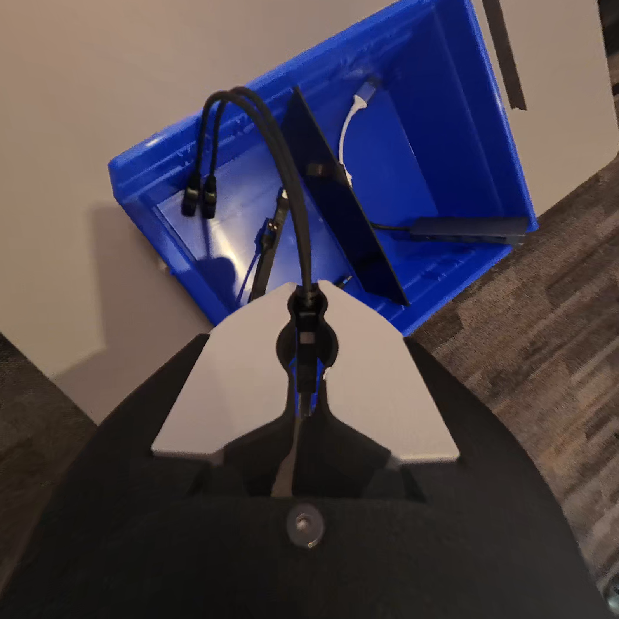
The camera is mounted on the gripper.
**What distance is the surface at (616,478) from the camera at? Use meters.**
roughly 2.080 meters

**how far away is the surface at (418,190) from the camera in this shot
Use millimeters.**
roughly 359 millimeters

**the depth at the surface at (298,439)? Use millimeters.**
roughly 367 millimeters

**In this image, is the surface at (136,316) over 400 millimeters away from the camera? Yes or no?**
no

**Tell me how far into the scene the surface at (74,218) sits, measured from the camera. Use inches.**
roughly 10.1 inches

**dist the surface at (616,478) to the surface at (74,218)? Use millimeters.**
roughly 3114 millimeters

